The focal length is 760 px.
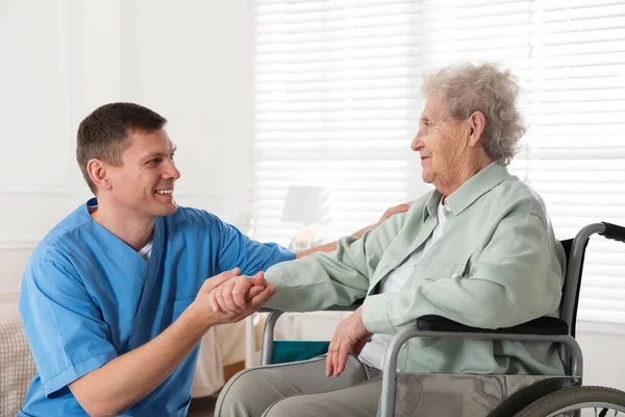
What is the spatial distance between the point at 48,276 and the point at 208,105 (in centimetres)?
262

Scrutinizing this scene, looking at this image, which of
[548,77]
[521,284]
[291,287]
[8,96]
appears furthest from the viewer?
[8,96]

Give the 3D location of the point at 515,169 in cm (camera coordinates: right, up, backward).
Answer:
(91, 18, -343)

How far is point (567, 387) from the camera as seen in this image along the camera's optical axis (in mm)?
1462

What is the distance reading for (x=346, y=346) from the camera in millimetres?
1518

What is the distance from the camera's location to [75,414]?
1636 mm

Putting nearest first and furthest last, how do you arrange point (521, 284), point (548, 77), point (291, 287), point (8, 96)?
point (521, 284) → point (291, 287) → point (548, 77) → point (8, 96)

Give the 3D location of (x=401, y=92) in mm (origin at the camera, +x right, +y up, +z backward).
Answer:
(434, 567, -3709)

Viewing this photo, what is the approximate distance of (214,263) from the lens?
6.41 ft

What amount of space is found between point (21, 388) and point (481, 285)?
173cm

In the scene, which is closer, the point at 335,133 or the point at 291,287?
the point at 291,287

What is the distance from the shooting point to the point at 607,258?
3.24m

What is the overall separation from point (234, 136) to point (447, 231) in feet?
8.58

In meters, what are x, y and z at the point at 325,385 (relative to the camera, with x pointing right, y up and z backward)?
(0.03, -0.40, -1.73)

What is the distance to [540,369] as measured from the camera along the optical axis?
1.51 metres

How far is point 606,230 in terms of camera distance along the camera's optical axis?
1608 mm

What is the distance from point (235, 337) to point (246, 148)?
3.67 feet

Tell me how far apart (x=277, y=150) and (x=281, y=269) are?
7.36 ft

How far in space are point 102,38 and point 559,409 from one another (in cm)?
333

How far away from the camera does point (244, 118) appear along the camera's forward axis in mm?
4090

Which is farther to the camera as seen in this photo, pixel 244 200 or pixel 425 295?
pixel 244 200

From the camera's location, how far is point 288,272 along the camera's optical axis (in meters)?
1.81
